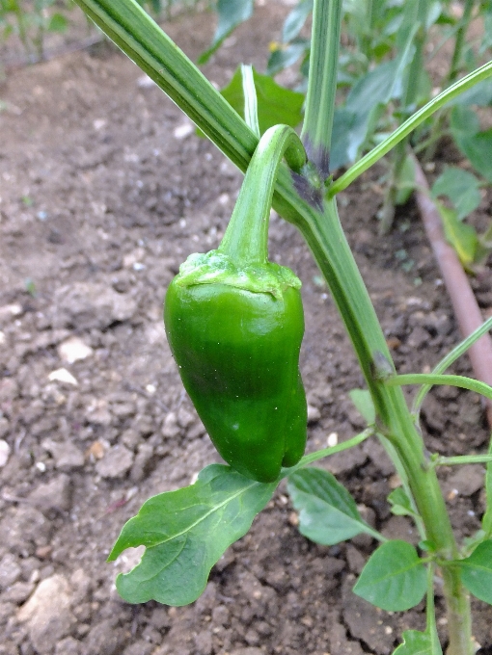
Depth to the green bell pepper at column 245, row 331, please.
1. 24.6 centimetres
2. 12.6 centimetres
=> 1
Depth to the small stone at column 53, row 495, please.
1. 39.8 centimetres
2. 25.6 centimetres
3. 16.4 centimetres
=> 1
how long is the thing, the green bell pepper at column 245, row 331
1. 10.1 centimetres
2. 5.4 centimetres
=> 1
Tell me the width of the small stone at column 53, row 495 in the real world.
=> 1.5 centimetres
